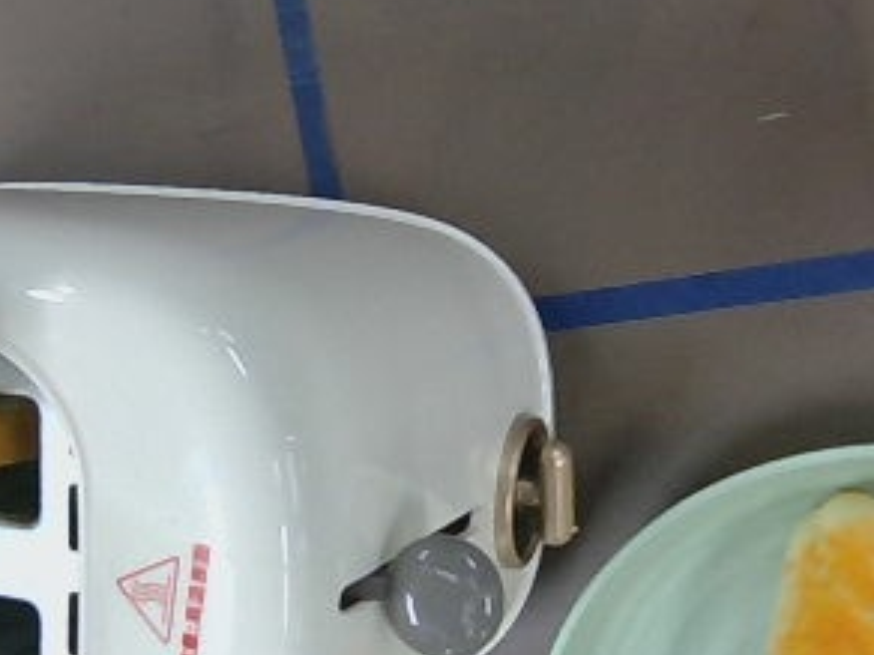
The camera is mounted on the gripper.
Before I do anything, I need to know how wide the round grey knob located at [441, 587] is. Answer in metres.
0.024 m.

